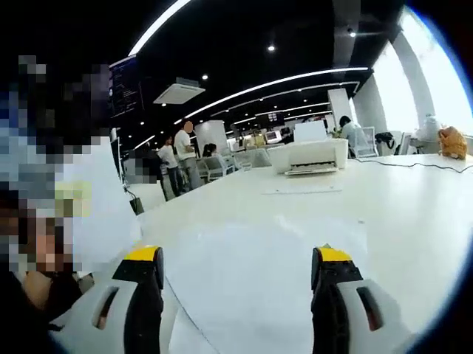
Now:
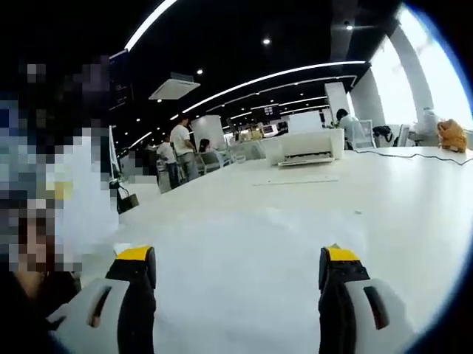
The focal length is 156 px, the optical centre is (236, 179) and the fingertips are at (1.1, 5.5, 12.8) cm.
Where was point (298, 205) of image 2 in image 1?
[305, 215]
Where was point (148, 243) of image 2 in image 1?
[156, 245]
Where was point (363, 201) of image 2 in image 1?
[365, 211]
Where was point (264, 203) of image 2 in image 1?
[270, 211]
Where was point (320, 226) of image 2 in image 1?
[326, 235]
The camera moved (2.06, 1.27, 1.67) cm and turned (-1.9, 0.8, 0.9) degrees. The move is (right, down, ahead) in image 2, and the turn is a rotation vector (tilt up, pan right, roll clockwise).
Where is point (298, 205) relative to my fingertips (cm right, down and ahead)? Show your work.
Same point in image 1: (305, 215)
Lens distortion: small
Corrected for the turn = (305, 215) rotated by (1.9, -0.8, -0.9) degrees = (302, 208)
Shift in x = 302 - 298 = 4 px, too small to triangulate
Estimated depth ≈ 30.9 cm
Right of the camera ≈ 13.0 cm
Down from the camera ≈ 5.5 cm
From the fingertips = (right, down, depth) - fingertips = (13.0, 5.5, 30.9) - (1.1, 5.5, 12.8) = (11.9, 0.0, 18.1) cm
Between the fingers? no
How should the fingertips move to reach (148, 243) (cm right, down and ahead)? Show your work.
Same point in image 1: (156, 245)
Lens distortion: too large to triangulate
Estimated depth ≈ 26.7 cm
Right of the camera ≈ -18.5 cm
Down from the camera ≈ 13.3 cm
From the fingertips = (right, down, depth) - fingertips = (-18.5, 13.3, 26.7) - (1.1, 5.5, 12.8) = (-19.6, 7.8, 13.9) cm
Between the fingers? no
